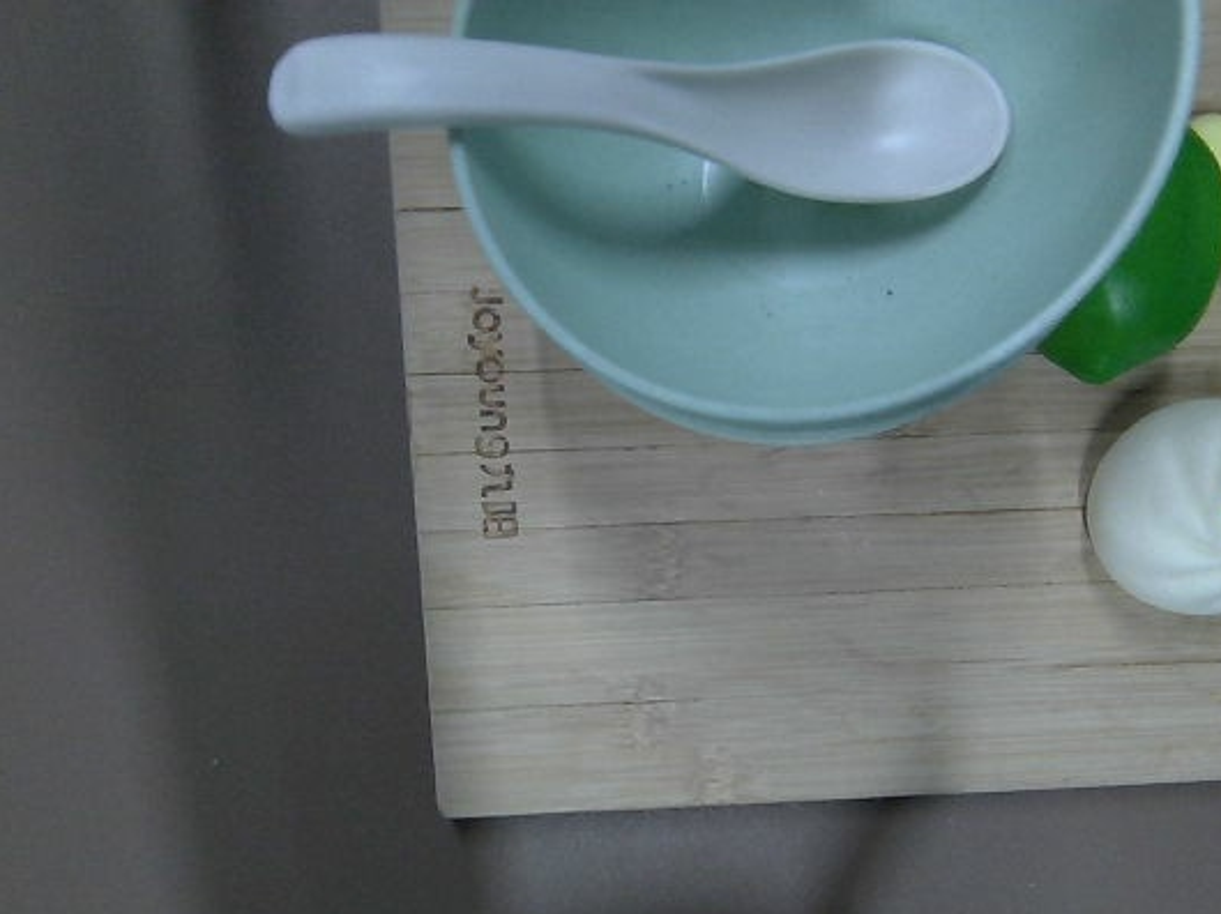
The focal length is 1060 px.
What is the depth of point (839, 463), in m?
0.308
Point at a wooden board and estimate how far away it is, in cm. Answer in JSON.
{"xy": [706, 620], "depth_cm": 31.2}
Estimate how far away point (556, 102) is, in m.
0.200
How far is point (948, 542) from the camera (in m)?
0.312
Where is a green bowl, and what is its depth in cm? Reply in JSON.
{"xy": [752, 311], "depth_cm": 24.2}
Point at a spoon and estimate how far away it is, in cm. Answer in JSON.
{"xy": [890, 120], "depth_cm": 23.2}
